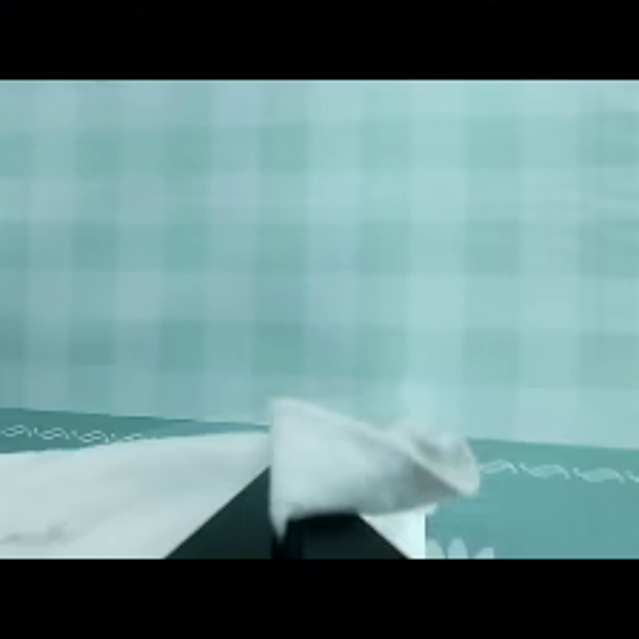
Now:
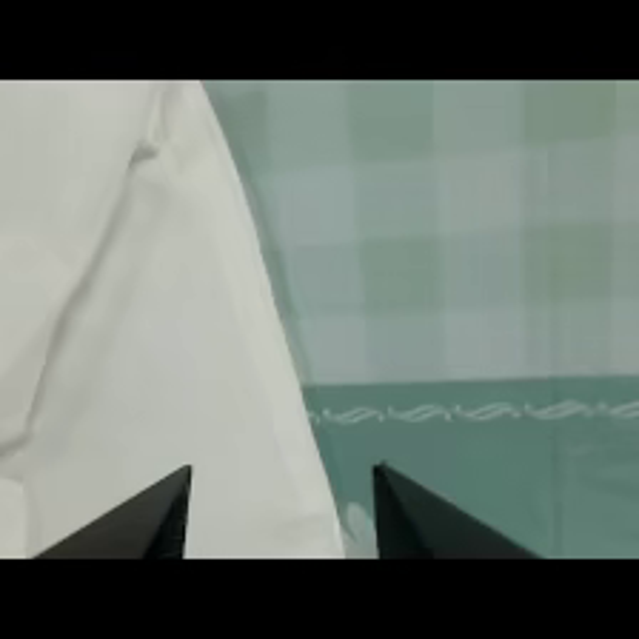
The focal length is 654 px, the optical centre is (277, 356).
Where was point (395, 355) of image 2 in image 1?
[479, 405]
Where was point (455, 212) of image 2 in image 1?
[531, 309]
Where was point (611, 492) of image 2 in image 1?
out of view
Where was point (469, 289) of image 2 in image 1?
[538, 363]
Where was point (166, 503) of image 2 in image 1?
on the gripper
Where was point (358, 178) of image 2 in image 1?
[465, 277]
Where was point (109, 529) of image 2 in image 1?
on the gripper
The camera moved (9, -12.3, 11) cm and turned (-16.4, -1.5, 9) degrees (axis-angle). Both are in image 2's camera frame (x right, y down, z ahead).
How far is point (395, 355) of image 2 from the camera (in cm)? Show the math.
Same point in image 1: (479, 405)
Lens distortion: small
Corrected for the turn = (479, 405) rotated by (16.4, 1.5, -9) degrees = (494, 181)
Shift in y = 181 - 355 = -174 px
Pixels from centre = 181 - 356 = -175 px
Depth = (focal length * move down - pixels from centre * move ahead) / shift = (654 * (-12.3) - (-175) * 11) / (-174) = (-8044.2 - (-1925)) / (-174) = -6119.2 / (-174) = 35.2 cm
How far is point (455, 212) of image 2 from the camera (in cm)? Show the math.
Same point in image 1: (531, 309)
Lens distortion: small
Corrected for the turn = (531, 309) rotated by (16.4, 1.5, -9) degrees = (544, 65)
Shift in y = 65 - 212 = -147 px
Pixels from centre = 65 - 356 = -291 px
Depth = (focal length * move down - pixels from centre * move ahead) / shift = (654 * (-12.3) - (-291) * 11) / (-147) = (-8044.2 - (-3201)) / (-147) = -4843.2 / (-147) = 32.9 cm
